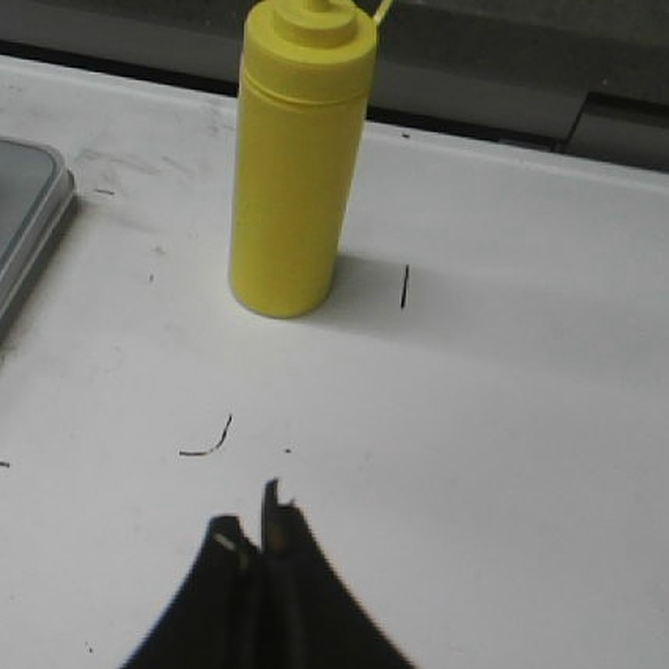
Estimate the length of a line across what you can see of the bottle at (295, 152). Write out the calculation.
Actual size ≈ 6.0 cm
Edge pixels: (237, 140), (353, 164)
Size in the image = √((353 - 237)² + (164 - 140)²) = 118 px
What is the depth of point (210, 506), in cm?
38.2
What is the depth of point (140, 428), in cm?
40.8
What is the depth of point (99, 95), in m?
0.594
